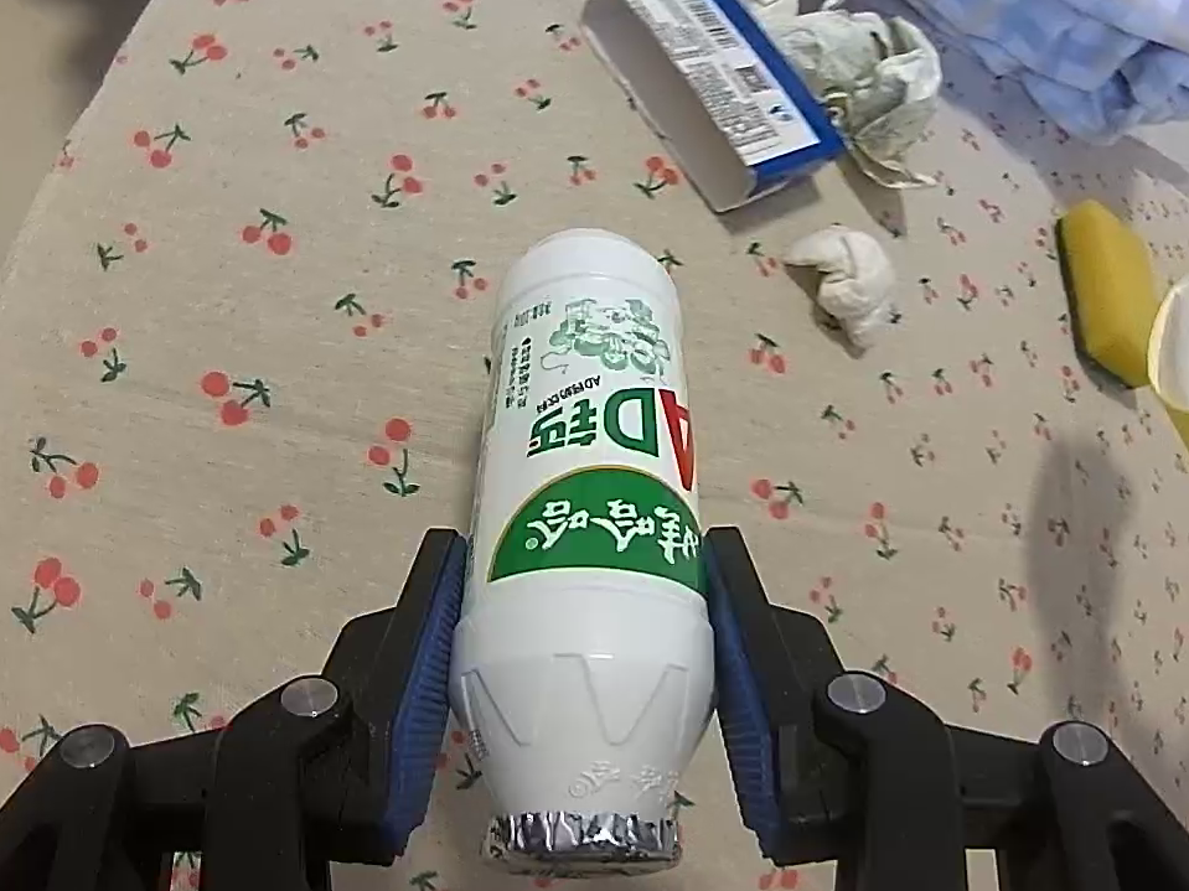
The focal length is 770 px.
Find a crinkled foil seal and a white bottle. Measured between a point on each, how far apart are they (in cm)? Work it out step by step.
Crinkled foil seal: at (531, 844), depth: about 7.3 cm
White bottle: at (585, 643), depth: about 8.3 cm
Difference in the image plane: about 2.3 cm
Depth difference = 8.3 - 7.3 = 1.0 cm
Distance = sqrt(difference in the image plane^2 + depth difference^2) = sqrt(2.3^2 + 1.0^2) = 2.5 cm
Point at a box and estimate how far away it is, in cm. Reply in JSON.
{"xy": [703, 72], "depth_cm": 24.3}
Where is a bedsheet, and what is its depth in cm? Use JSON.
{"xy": [227, 386], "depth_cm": 16.9}
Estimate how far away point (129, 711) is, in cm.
13.2
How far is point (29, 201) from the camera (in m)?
0.45
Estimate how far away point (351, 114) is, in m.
0.21
